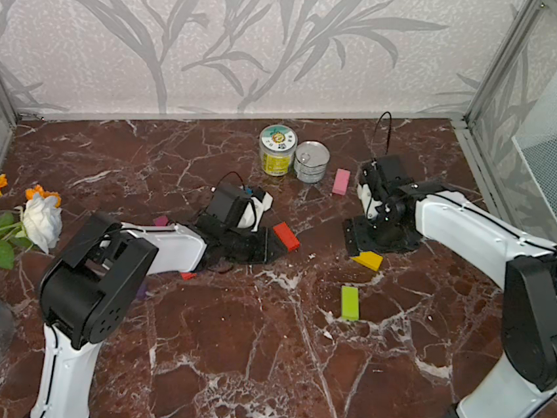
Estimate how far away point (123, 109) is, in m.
1.259
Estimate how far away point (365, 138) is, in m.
1.193
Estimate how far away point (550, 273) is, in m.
0.514
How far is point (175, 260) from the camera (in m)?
0.679
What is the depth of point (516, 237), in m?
0.542
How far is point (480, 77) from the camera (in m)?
1.183
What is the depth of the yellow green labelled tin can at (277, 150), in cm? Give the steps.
Physical size ≈ 12.6 cm
Edges: (277, 122), (277, 177)
Apparent size = 177 - 122 = 55 px
Focal length ≈ 480 px
Depth = focal length · physical size / apparent size = 480 · 12.6 / 55 = 110.0 cm
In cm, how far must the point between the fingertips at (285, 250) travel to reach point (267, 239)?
10.9
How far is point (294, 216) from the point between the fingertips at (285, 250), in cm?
11.1
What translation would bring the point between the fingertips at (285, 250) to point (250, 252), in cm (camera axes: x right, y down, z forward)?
-7.4, -1.2, -8.7
